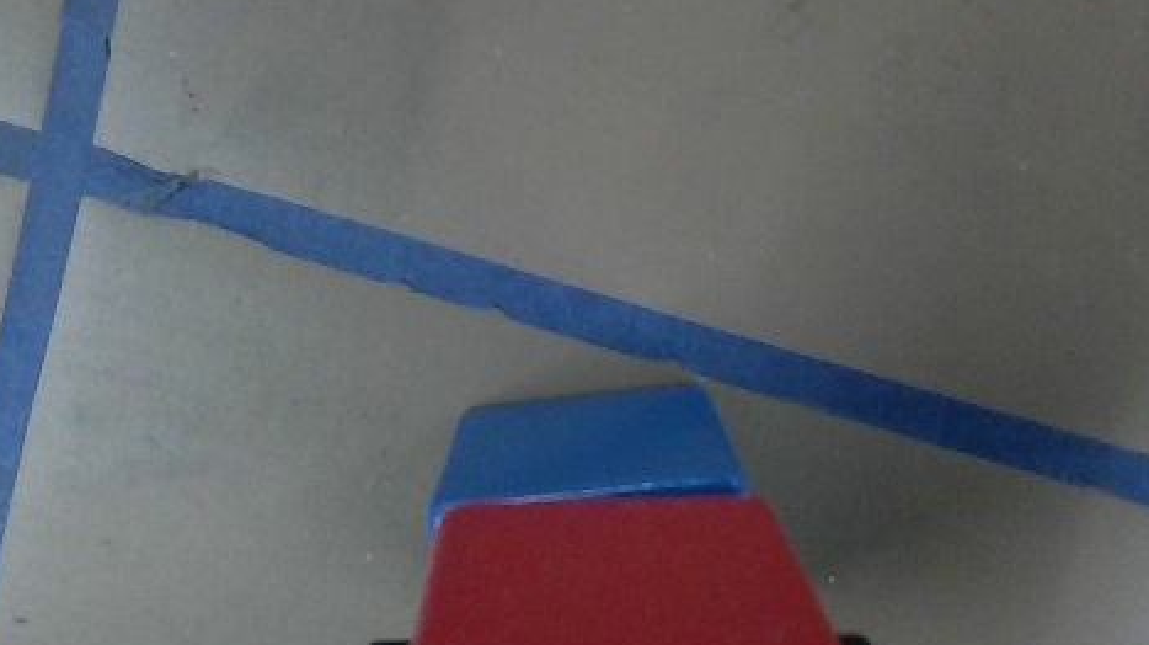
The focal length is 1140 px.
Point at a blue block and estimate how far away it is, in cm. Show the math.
Location: (658, 441)
Opposite edges: (444, 474), (724, 435)
Size in pixels = √((724 − 444)² + (474 − 435)²) = 283 px
Real size ≈ 4.7 cm
Distance from the camera = focal length × real size / size in pixels = 1140 × 4.7 / 283 = 18.9 cm
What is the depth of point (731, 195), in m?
0.21
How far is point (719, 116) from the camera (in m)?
0.21
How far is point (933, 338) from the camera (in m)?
0.21
